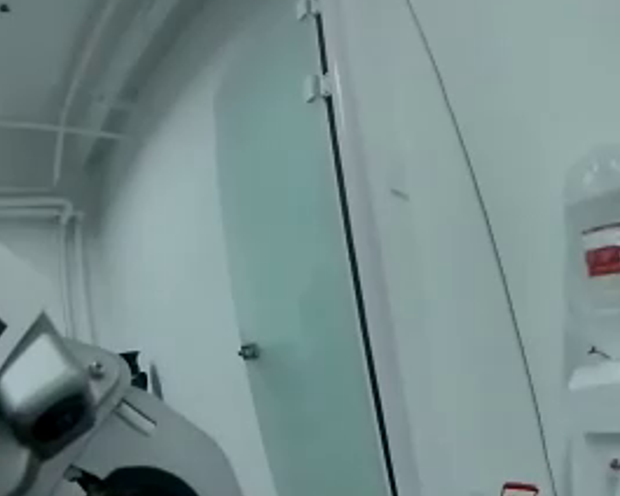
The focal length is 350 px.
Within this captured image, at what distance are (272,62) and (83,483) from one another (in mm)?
1559

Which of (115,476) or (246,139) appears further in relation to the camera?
(246,139)

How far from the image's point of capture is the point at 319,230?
112.0cm

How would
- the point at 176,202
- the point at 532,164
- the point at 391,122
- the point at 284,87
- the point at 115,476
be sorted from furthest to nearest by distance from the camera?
the point at 176,202 > the point at 284,87 > the point at 391,122 > the point at 532,164 > the point at 115,476

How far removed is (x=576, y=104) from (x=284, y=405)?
4.645ft

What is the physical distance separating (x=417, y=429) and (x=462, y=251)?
56.0 cm

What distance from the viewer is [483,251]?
0.97m

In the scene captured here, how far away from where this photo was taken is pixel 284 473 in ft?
4.43

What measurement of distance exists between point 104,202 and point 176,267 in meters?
2.00

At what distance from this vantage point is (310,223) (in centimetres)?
116.2

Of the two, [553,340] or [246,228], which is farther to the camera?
[246,228]

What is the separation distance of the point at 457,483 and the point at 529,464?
0.28 m

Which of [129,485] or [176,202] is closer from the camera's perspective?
[129,485]

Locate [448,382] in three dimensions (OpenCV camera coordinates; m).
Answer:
(0.434, 0.417, 1.008)

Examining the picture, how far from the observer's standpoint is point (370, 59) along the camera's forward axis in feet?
4.01

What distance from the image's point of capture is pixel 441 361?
1036 mm

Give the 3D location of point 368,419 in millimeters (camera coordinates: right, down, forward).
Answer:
(153, 483, 916)

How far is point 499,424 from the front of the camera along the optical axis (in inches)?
33.84

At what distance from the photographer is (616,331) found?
1.743ft

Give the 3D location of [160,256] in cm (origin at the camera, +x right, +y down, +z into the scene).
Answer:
(-107.7, 2.3, 263.2)

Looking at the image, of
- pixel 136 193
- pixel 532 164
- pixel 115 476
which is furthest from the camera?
pixel 136 193

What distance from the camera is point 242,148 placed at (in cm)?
160.3

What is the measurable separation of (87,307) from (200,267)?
274.6 centimetres
